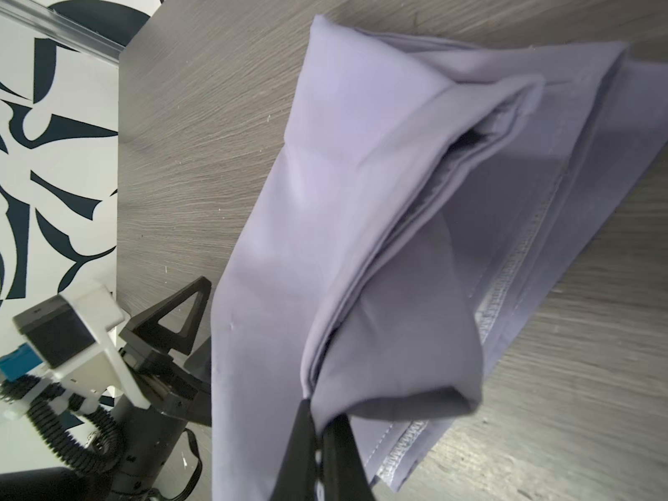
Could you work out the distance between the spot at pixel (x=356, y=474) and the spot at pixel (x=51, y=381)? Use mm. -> about 217 millimetres
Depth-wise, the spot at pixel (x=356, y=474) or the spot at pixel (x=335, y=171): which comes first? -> the spot at pixel (x=356, y=474)
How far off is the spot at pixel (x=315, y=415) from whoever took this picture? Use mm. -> about 80 millimetres
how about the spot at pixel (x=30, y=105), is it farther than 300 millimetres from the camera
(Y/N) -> Y
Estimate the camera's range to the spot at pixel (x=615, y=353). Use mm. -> about 122 millimetres
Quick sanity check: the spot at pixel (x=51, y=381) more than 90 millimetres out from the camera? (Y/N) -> Y
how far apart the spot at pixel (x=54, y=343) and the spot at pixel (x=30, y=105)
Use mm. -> about 584 millimetres
